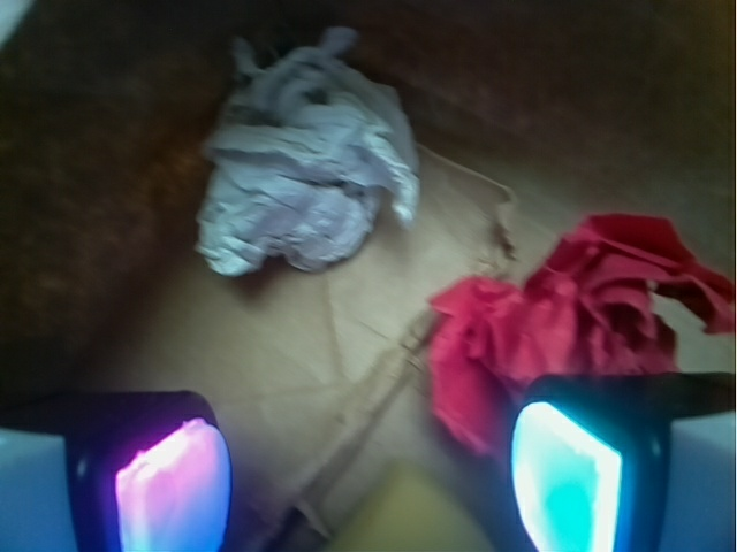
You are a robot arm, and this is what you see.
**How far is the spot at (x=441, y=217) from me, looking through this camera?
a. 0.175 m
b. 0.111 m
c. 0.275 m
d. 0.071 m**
b.

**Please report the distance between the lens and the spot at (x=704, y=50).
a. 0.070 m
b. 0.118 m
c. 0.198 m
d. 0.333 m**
a.

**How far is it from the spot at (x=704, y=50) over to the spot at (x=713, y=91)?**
0.011 m

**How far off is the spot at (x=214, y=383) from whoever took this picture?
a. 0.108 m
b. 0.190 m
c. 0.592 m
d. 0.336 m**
a.

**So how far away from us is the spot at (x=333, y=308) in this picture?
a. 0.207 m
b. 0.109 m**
b.

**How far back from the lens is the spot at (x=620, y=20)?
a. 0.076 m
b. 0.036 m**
a.

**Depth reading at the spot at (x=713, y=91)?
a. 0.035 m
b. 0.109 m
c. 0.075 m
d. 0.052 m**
c.

